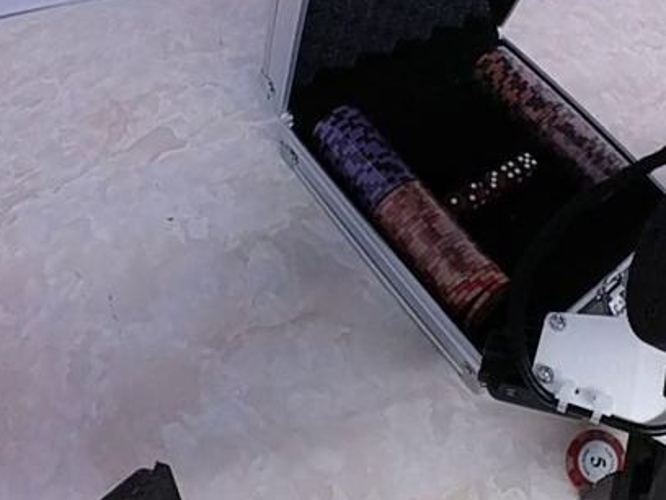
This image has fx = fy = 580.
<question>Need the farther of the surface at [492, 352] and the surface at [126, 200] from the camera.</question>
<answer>The surface at [126, 200]</answer>
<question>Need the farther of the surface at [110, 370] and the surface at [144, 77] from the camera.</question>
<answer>The surface at [144, 77]</answer>
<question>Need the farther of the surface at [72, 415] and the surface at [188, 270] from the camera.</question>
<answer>The surface at [188, 270]</answer>
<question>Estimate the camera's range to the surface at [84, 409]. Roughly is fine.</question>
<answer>298 mm</answer>
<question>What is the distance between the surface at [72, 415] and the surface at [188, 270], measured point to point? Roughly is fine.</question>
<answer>112 mm</answer>
